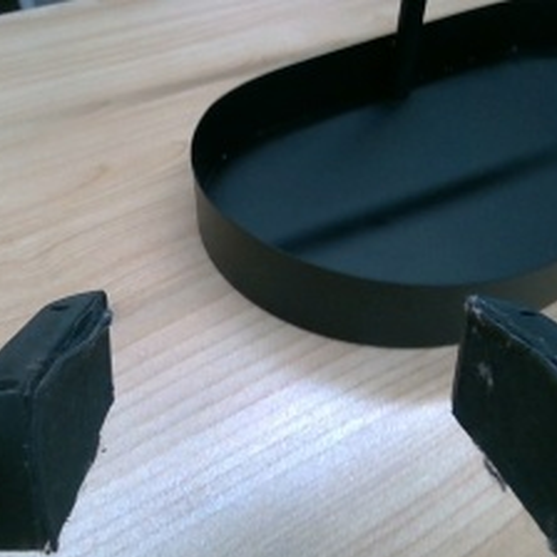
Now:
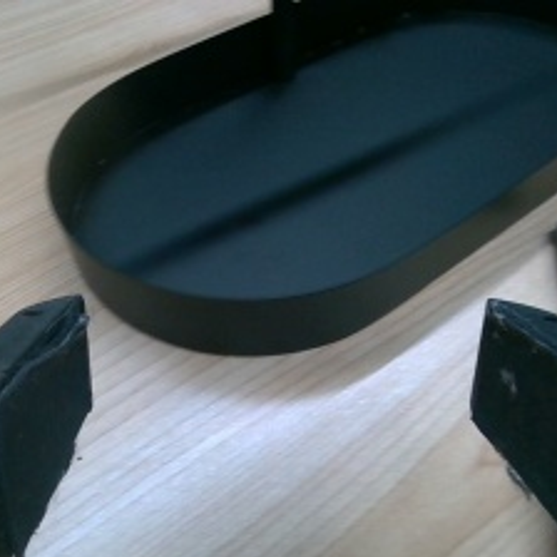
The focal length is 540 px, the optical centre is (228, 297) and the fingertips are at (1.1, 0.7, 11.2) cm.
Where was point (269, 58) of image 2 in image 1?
[387, 75]
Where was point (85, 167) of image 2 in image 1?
[211, 159]
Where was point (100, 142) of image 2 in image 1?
[225, 138]
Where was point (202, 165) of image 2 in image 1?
[323, 168]
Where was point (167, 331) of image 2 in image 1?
[298, 316]
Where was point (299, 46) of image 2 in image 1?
[416, 67]
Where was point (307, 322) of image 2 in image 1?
[446, 317]
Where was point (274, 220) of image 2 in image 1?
[400, 223]
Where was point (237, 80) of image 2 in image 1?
[353, 94]
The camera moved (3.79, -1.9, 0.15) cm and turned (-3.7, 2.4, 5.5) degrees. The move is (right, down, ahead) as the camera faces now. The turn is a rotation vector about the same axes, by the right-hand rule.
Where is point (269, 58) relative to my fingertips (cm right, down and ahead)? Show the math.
In image 1: (387, 75)
Lens distortion: small
Corrected for the turn = (387, 75) rotated by (3.7, -2.4, -5.5) degrees = (343, 22)
Shift in x = 343 − 269 = 74 px
Pixels from centre = 343 − 228 = 115 px
Depth = (focal length × move right − pixels from centre × move ahead) / shift = (540 × 3.79 − 115 × 0.15) / 74 = (2046.6 − 17.25) / 74 = 2029.35 / 74 = 27.4 cm
Right of the camera = (x − centre x) × depth / focal length = (269 − 228) × 27.4 / 540 = 2.1 cm
Down from the camera = (y − centre y) × depth / focal length = (58 − 297) × 27.4 / 540 = -12.1 cm
Offset = (right, down, depth) − fingertips = (2.1, -12.1, 27.4) − (1.1, 0.7, 11.2) = (1.0, -12.8, 16.2) cm
If I closed now, would that point be between the fingertips? no
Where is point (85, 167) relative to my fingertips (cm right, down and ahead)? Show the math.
In image 1: (211, 159)
Lens distortion: small
Corrected for the turn = (211, 159) rotated by (3.7, -2.4, -5.5) degrees = (173, 124)
Shift in x = 173 − 85 = 88 px
Pixels from centre = 173 − 228 = -55 px
Depth = (focal length × move right − pixels from centre × move ahead) / shift = (540 × 3.79 − (-55) × 0.15) / 88 = (2046.6 − (-8.25)) / 88 = 2054.85 / 88 = 23.4 cm
Right of the camera = (x − centre x) × depth / focal length = (85 − 228) × 23.4 / 540 = -6.2 cm
Down from the camera = (y − centre y) × depth / focal length = (167 − 297) × 23.4 / 540 = -5.6 cm
Offset = (right, down, depth) − fingertips = (-6.2, -5.6, 23.4) − (1.1, 0.7, 11.2) = (-7.3, -6.3, 12.2) cm
If I closed now, would that point be between the fingertips? no
